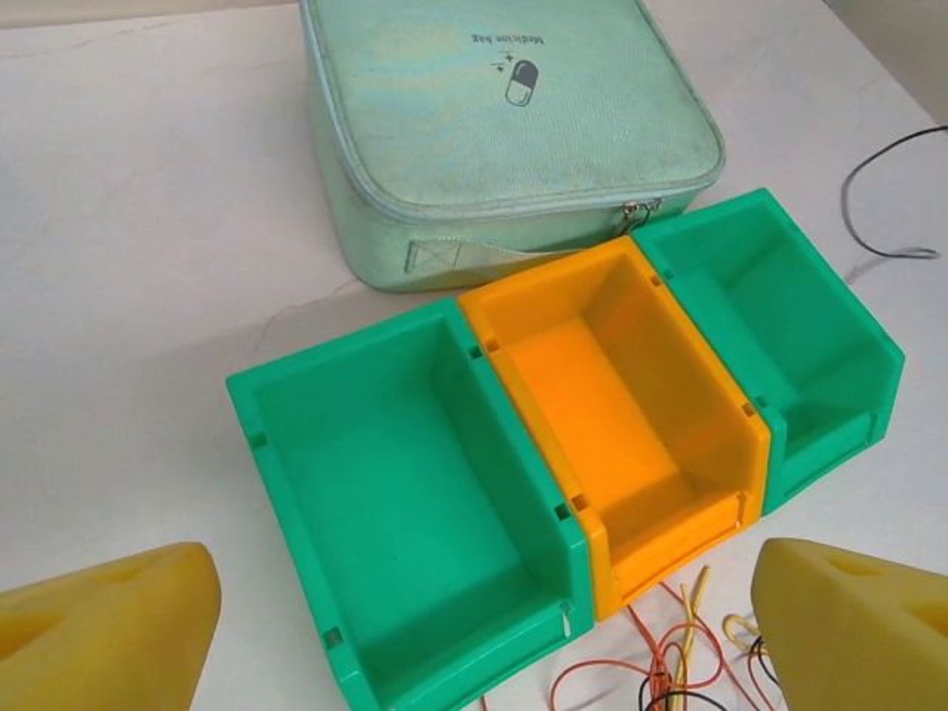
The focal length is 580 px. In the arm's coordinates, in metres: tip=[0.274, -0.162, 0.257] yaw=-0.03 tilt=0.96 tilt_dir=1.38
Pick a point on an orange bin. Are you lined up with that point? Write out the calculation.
Orange bin: pixel (653, 443)
Going straight down, the gripper lands at: (387, 636)
Error right in the image: about 0.163 m
Error up in the image: about 0.112 m
Image right, in the arm's axes = (cos(yaw), sin(yaw)) = (cos(-0.03), sin(-0.03)) = (1.000, -0.030)
Image up, in the arm's axes = (-sin(yaw), cos(yaw)) = (0.030, 1.000)
Move = error right * image right + error up * image up = 0.163 * (1.000, -0.030) + 0.112 * (0.030, 1.000) = (0.166, 0.107) m
Target = tip + move = (0.274, -0.162) + (0.166, 0.107) = (0.440, -0.055) m
Distance to move = sqrt(0.166^2 + 0.107^2) = 0.197 m
Lined up (within 0.02 m)? 0.197 >= 0.02, so no
